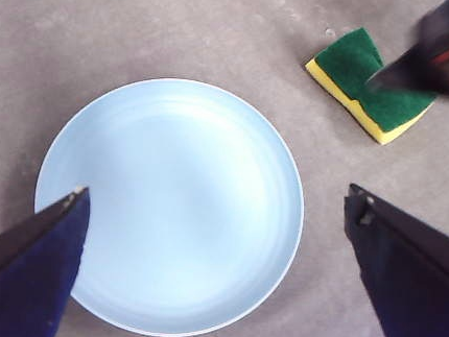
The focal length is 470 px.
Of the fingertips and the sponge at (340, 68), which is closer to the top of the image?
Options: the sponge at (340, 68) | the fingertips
the sponge at (340, 68)
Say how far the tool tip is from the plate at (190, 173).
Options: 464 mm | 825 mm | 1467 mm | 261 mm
261 mm
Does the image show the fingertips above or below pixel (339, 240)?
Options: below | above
above
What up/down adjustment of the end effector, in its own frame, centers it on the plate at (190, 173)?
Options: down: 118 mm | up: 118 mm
down: 118 mm
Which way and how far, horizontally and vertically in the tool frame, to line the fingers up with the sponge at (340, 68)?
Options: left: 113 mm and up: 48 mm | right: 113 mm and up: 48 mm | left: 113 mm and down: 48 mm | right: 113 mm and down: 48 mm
right: 113 mm and down: 48 mm
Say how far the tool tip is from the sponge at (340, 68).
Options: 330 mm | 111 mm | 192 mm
330 mm
